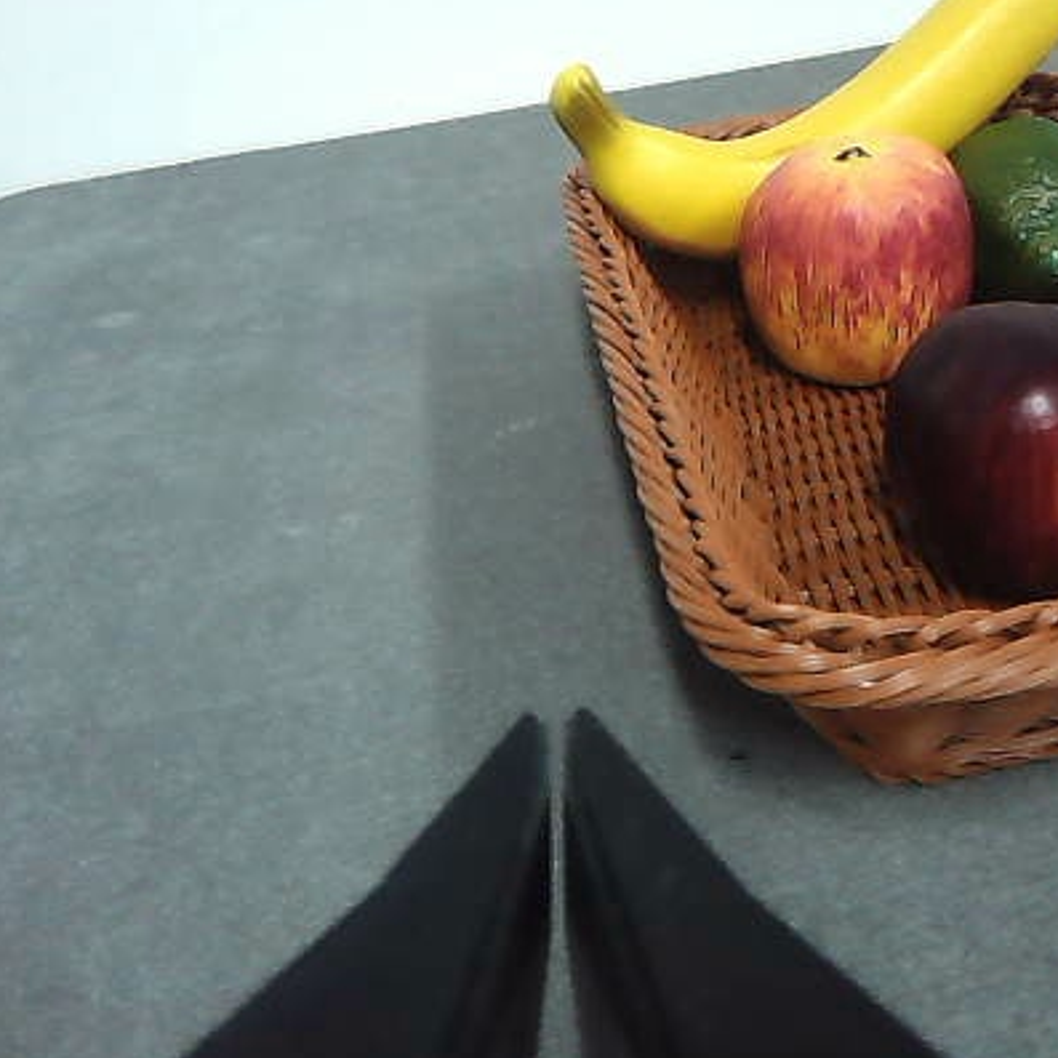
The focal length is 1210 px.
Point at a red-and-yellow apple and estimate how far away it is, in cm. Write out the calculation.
Position in the image: (854, 230)
Edges: (855, 139), (855, 382)
Span in the image = 382 - 139 = 243 px
Physical span: about 7.2 cm
Depth = focal length * physical span / span in the image = 1210 * 7.2 / 243 = 35.9 cm
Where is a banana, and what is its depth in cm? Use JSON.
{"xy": [678, 187], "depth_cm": 39.3}
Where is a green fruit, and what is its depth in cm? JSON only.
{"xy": [1046, 201], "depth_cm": 36.8}
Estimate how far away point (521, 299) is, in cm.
49.0
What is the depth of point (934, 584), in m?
0.298
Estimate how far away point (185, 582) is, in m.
0.357
